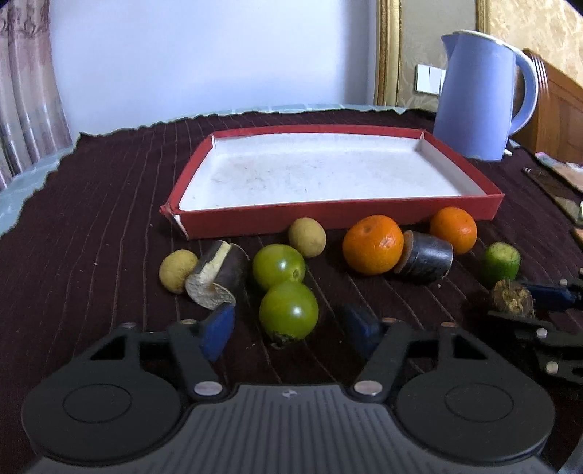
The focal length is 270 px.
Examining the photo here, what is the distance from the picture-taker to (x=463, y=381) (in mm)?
54

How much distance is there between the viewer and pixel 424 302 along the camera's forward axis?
166mm

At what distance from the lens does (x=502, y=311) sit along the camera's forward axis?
0.129 meters

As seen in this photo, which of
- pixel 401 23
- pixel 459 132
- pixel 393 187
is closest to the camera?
pixel 393 187

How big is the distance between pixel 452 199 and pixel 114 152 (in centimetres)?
54.0

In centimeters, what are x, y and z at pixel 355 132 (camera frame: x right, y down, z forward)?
(9.3, -15.3, 35.3)

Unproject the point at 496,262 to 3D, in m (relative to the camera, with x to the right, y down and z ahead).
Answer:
(0.156, 0.015, 0.161)

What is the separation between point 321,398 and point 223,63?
3.111 ft

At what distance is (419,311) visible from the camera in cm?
16.0

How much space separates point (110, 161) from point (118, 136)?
18.2 cm

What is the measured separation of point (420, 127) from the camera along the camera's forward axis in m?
0.492

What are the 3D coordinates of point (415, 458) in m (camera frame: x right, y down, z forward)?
(0.024, 0.041, 0.035)

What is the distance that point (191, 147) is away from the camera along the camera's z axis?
39.8cm

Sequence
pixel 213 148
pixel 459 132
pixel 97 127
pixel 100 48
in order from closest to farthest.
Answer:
pixel 213 148 < pixel 459 132 < pixel 100 48 < pixel 97 127

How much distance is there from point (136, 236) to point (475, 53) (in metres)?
0.536

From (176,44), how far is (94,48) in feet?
1.181

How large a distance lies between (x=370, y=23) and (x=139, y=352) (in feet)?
3.136

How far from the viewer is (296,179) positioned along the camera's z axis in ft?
0.972

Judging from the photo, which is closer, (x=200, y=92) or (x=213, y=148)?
(x=213, y=148)

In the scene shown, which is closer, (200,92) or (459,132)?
(459,132)

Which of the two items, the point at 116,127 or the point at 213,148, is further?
the point at 116,127

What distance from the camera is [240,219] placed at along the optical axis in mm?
205

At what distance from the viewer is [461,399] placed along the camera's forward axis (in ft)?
0.157
